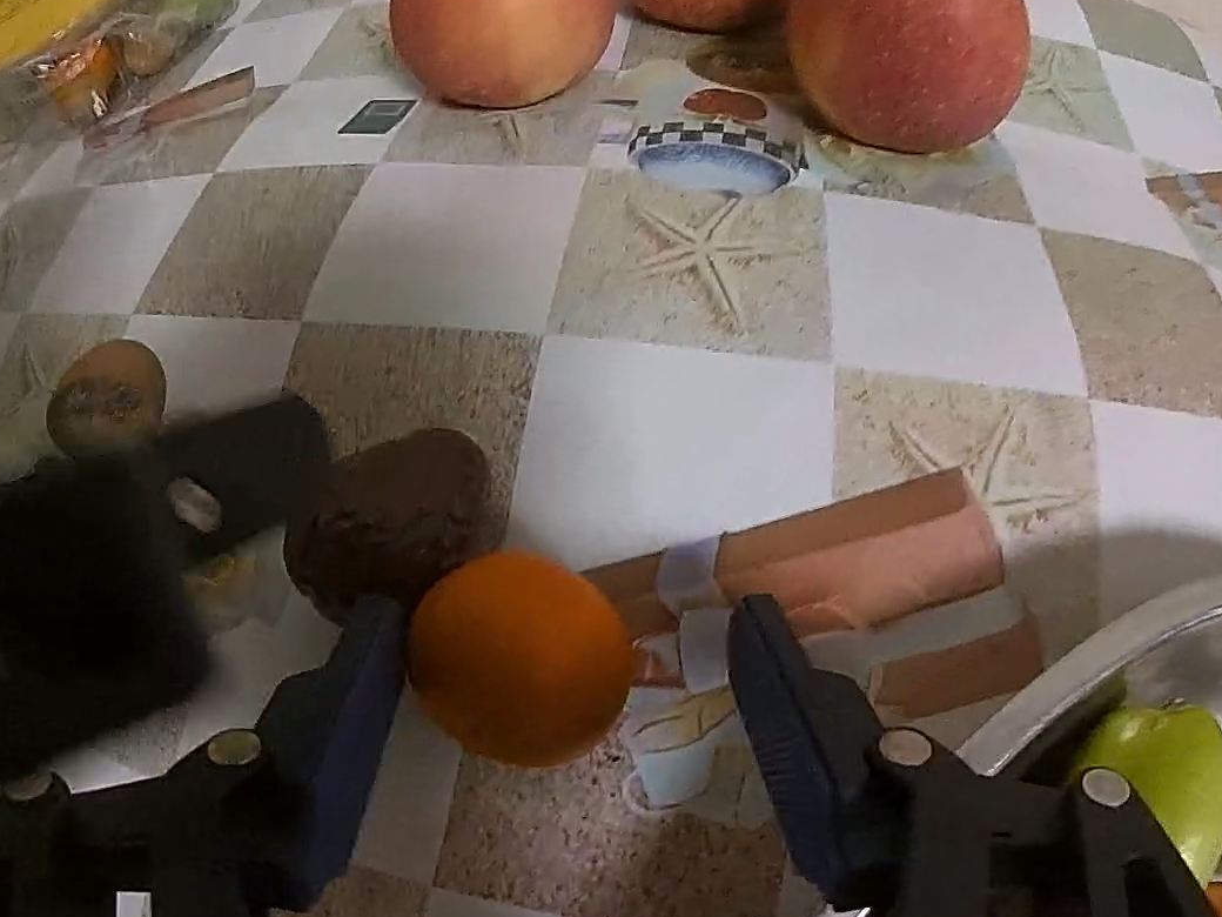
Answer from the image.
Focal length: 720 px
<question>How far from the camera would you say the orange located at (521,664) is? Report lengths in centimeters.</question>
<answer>Depth: 10.7 centimeters.</answer>
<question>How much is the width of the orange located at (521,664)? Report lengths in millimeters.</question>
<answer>37 millimeters or so.</answer>
